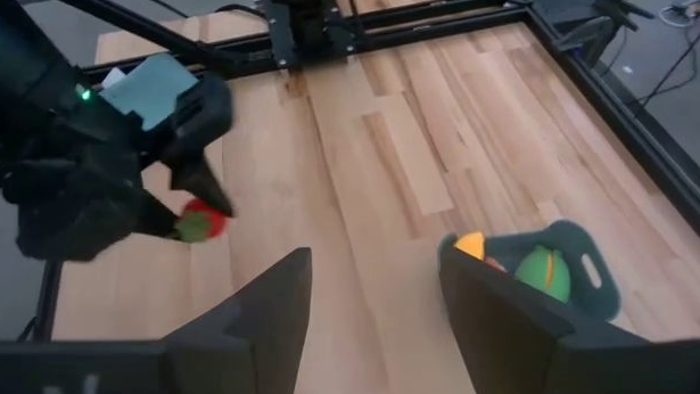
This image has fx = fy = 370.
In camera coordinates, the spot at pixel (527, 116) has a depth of 52.5 centimetres.
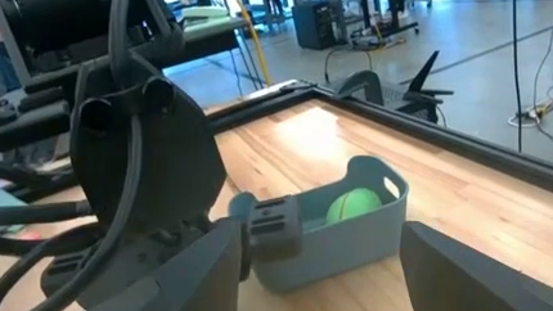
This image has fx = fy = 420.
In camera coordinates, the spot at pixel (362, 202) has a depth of 38.5 centimetres.
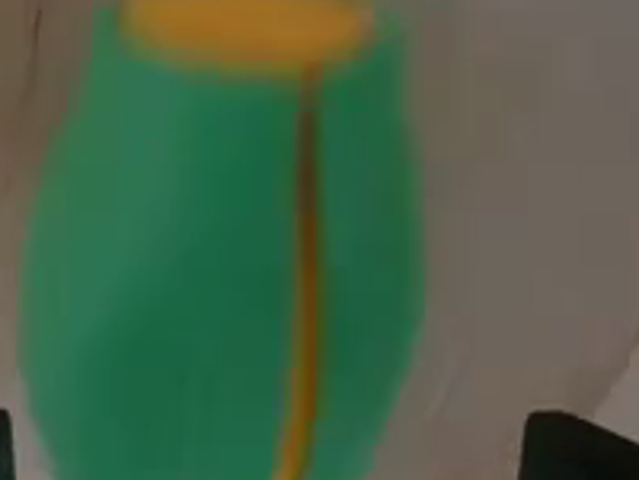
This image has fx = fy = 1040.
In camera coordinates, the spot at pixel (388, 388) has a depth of 15.8 centimetres.
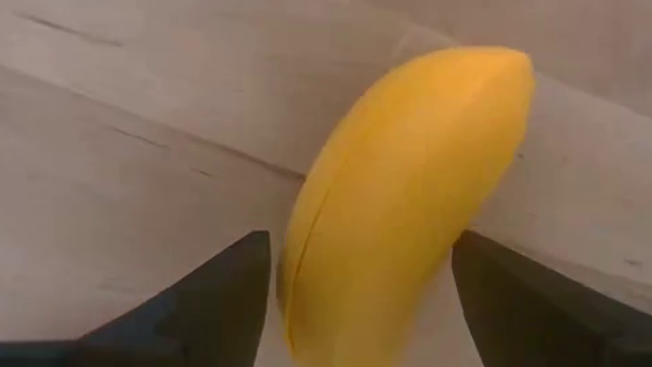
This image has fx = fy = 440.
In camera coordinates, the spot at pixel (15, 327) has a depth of 12.8 centimetres.
